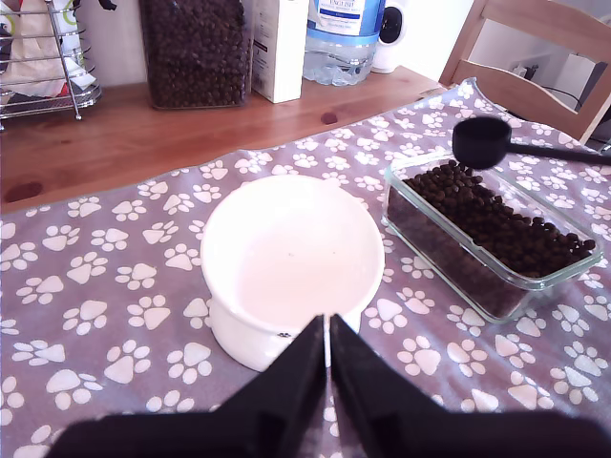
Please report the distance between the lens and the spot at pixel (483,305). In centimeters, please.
36.9
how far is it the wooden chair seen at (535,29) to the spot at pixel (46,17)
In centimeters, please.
74.8
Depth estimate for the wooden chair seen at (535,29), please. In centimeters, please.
75.7
